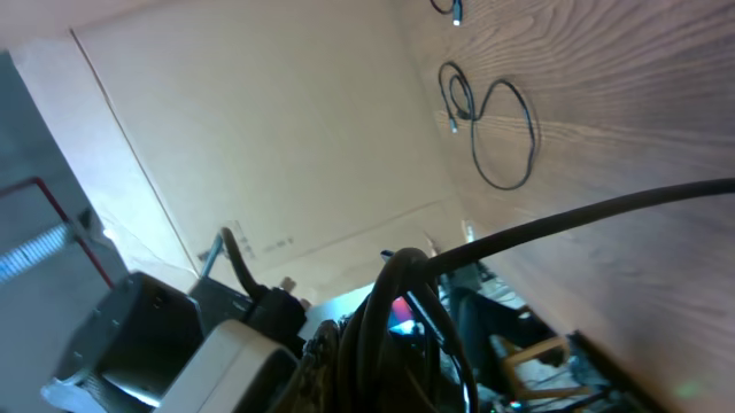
Pick the farther one: point 74,34 or point 37,319.
Answer: point 37,319
how far point 74,34 from point 405,75
Answer: 698 millimetres
depth from camera for point 709,231
Answer: 300 millimetres
From the camera's point of view, is point 36,236 or point 142,33 farther away?
Answer: point 36,236
i need the depth for point 405,75
Answer: 860 millimetres
So how far away from us is point 409,212 in this picture?
Answer: 941 millimetres
Using depth, how far is point 409,212 from point 36,236?
Answer: 2841 millimetres
